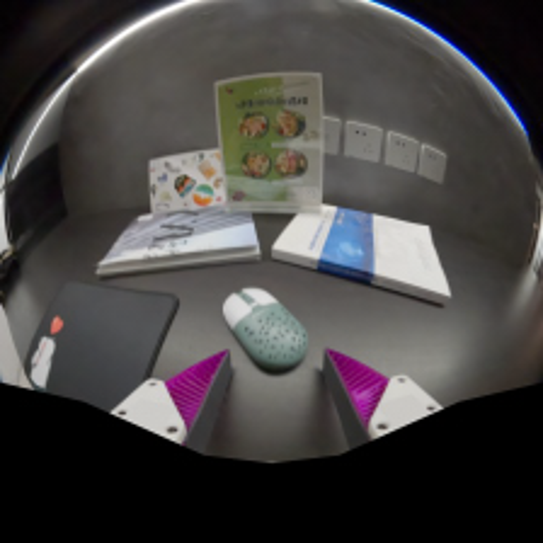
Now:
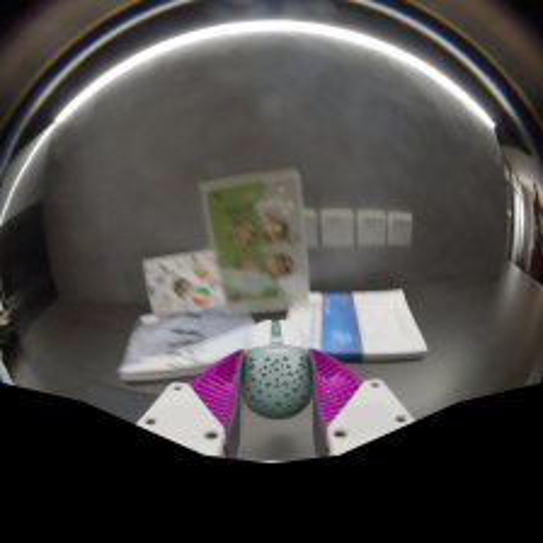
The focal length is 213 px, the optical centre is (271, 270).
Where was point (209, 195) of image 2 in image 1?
[221, 89]
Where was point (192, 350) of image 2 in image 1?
[175, 243]
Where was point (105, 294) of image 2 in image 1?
[110, 202]
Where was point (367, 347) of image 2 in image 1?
[379, 269]
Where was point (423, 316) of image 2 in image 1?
[447, 262]
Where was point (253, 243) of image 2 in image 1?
[263, 136]
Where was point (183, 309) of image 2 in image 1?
[181, 207]
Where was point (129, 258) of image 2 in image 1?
[137, 161]
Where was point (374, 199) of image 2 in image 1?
[405, 124]
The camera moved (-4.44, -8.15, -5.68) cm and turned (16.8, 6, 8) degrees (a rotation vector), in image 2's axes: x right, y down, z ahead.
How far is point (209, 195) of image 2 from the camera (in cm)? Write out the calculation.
Same point in image 1: (221, 89)
Lens distortion: too large to triangulate
Estimated depth ≈ 42.5 cm
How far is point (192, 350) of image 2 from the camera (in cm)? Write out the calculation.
Same point in image 1: (175, 243)
Lens distortion: too large to triangulate
Estimated depth ≈ 38.0 cm
